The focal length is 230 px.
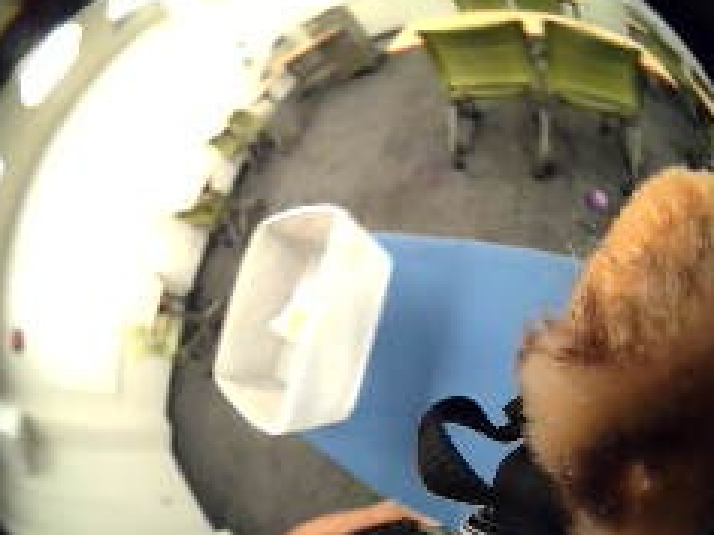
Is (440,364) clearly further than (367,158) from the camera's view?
No

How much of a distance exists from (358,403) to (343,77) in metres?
3.131

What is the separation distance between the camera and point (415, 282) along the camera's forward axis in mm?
408

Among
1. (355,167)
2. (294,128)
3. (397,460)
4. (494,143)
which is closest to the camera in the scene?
(397,460)

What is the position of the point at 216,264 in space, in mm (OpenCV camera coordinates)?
(-1378, -44, 2058)

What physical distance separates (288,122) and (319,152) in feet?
2.894

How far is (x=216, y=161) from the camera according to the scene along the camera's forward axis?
2.182 metres

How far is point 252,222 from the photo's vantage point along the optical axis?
79.25 inches

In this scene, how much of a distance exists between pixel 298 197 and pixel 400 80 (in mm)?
1479

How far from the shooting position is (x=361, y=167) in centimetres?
159.7

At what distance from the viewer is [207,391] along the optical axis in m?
1.584

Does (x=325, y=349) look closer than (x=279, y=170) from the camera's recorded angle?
Yes

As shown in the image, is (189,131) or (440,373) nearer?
(440,373)

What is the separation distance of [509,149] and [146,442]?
13.787 ft

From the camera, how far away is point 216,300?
1853 millimetres

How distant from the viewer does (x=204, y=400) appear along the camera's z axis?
1.560 metres

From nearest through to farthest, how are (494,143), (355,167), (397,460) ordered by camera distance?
1. (397,460)
2. (494,143)
3. (355,167)

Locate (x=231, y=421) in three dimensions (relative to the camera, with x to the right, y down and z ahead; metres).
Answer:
(-0.899, 1.148, 1.351)

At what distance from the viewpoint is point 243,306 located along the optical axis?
0.428 metres

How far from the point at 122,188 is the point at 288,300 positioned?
235.5 cm

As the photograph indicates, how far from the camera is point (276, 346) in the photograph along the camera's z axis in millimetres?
480

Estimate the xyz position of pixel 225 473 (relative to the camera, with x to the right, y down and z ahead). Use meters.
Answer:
(-0.952, 1.582, 1.195)

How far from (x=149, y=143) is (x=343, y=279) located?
264.4 centimetres
